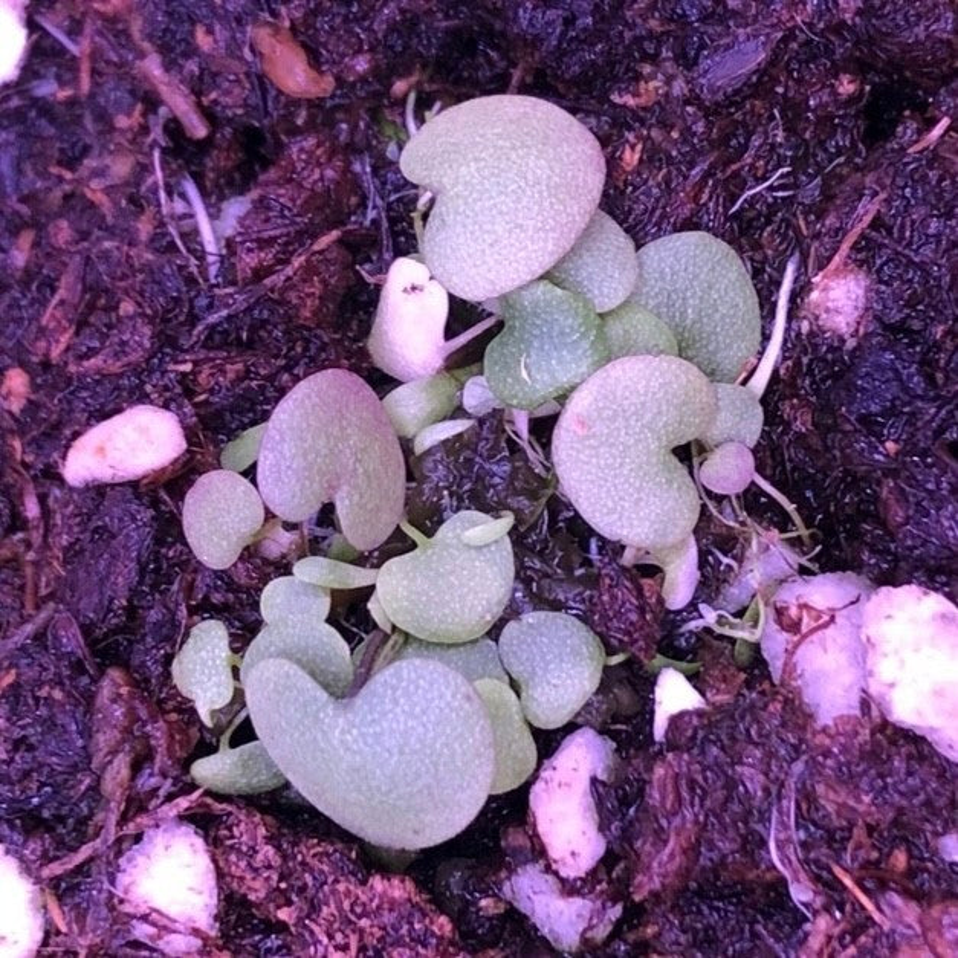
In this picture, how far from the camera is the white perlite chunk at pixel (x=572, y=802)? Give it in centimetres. 6.7 centimetres
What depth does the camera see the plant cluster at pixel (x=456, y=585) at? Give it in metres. 0.068 metres
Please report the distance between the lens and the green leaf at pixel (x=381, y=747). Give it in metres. 0.065 metres
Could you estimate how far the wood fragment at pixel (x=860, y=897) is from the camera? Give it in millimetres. 63 millimetres
